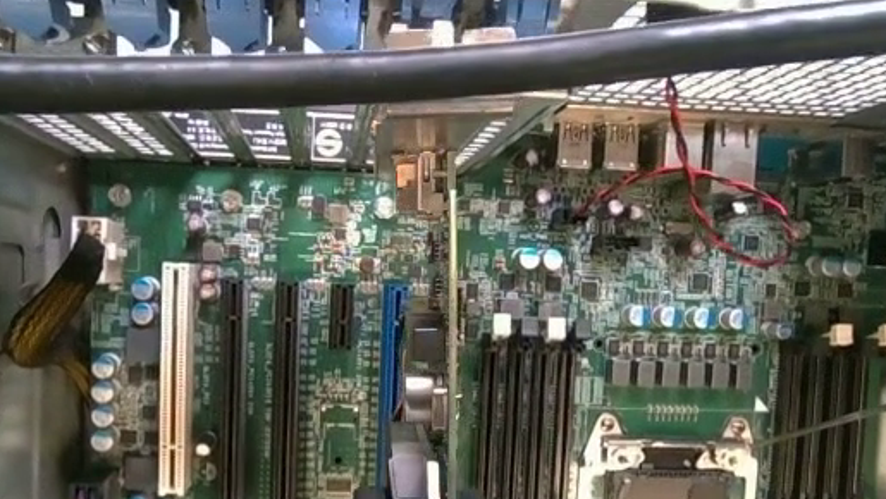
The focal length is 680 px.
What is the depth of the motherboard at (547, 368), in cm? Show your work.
Physical span ≈ 31.4 cm
Opposite edges: (89, 341), (869, 388)
Span in pixels = sqrt((869 - 89)^2 + (388 - 341)^2) = 781 px
Distance = focal length * physical span / span in pixels = 680 * 31.4 / 781 = 27.3 cm
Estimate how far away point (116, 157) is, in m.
0.252
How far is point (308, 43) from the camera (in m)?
0.148
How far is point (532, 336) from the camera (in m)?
0.252
